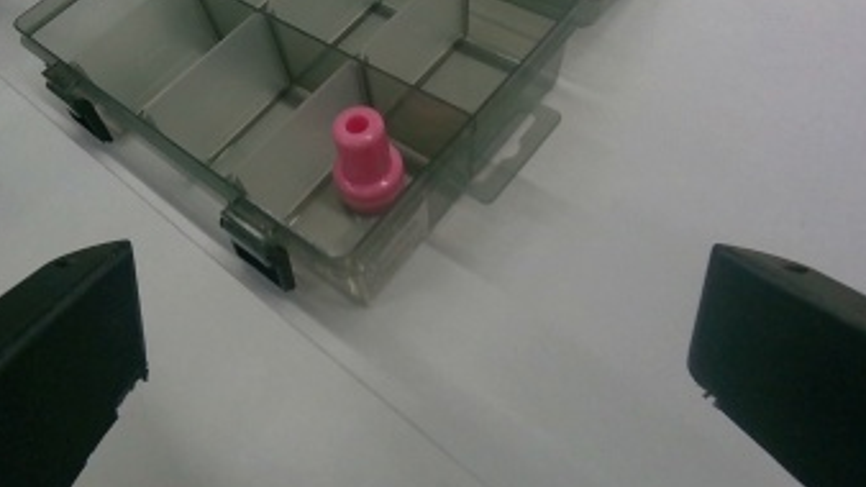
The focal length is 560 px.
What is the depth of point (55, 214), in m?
0.24
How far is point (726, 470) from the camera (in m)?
0.15
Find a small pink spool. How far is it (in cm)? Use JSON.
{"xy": [370, 167], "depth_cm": 19.0}
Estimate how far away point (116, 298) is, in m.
0.08
